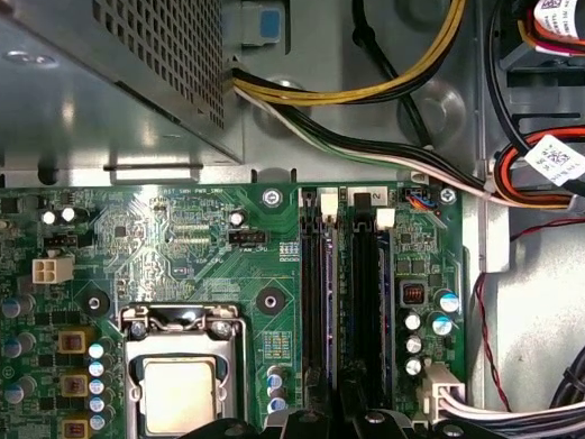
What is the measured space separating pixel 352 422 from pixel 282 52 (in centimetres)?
15.5

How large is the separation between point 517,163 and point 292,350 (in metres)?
0.113

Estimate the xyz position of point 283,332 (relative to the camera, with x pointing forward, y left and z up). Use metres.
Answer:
(0.186, 0.004, -0.047)

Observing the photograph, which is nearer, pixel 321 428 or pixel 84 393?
pixel 321 428

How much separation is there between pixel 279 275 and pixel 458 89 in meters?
0.112

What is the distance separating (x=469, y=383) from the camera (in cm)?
19.0

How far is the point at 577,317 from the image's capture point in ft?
0.639

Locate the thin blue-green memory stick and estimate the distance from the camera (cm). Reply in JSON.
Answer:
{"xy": [332, 296], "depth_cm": 16.4}

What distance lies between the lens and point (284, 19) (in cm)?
19.6

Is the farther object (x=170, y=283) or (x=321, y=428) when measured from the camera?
(x=170, y=283)

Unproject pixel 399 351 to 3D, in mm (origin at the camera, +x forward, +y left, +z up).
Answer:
(176, -42, -53)

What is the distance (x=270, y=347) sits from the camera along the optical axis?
0.187 m

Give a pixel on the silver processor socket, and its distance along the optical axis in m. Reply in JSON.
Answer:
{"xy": [177, 387], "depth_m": 0.183}

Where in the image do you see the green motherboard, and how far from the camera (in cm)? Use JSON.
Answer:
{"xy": [173, 241], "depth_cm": 18.9}

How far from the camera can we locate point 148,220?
0.190 m

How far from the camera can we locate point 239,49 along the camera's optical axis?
0.190 metres

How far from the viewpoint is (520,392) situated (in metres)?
0.195

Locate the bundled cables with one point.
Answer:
(577, 411)

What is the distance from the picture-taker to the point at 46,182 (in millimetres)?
198

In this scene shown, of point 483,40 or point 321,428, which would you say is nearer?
point 321,428
